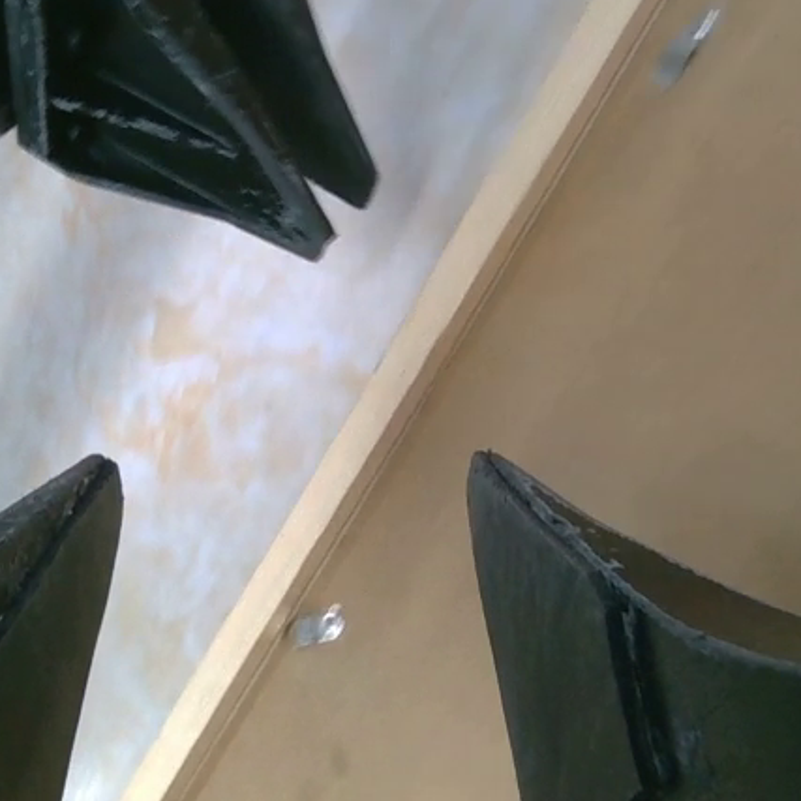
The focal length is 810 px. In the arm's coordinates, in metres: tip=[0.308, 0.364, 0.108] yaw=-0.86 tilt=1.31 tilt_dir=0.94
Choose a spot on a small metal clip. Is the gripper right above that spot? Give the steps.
Small metal clip: pixel (317, 627)
Where the gripper would land: (521, 532)
Gap right in the picture ≈ -0.063 m
Gap up in the picture ≈ -0.022 m
Picture right, in the arm's axes = (cos(yaw), sin(yaw)) = (cos(-0.86), sin(-0.86)) = (0.652, -0.758)
Picture up, in the arm's axes = (-sin(yaw), cos(yaw)) = (0.758, 0.652)
Move = gap right × picture right + gap up × picture up = -0.063 × (0.652, -0.758) + (-0.022) × (0.758, 0.652) = (-0.058, 0.033) m
Goal = tip + move = (0.308, 0.364) + (-0.058, 0.033) = (0.250, 0.397) m
Length of the move = √((-0.058)² + 0.033²) = 0.067 m
Lined up (within 0.02 m)? 0.067 ≥ 0.02, so no
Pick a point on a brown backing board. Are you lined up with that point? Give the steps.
Brown backing board: pixel (781, 355)
Where the gripper would land: (521, 532)
Gap right in the picture ≈ 0.069 m
Gap up in the picture ≈ 0.031 m
Picture right, in the arm's axes = (cos(yaw), sin(yaw)) = (cos(-0.86), sin(-0.86)) = (0.652, -0.758)
Picture up, in the arm's axes = (-sin(yaw), cos(yaw)) = (0.758, 0.652)
Move = gap right × picture right + gap up × picture up = 0.069 × (0.652, -0.758) + 0.031 × (0.758, 0.652) = (0.068, -0.032) m
Goal = tip + move = (0.308, 0.364) + (0.068, -0.032) = (0.376, 0.332) m
Length of the move = √(0.068² + (-0.032)²) = 0.075 m
Lined up (within 0.02 m)? 0.075 ≥ 0.02, so no
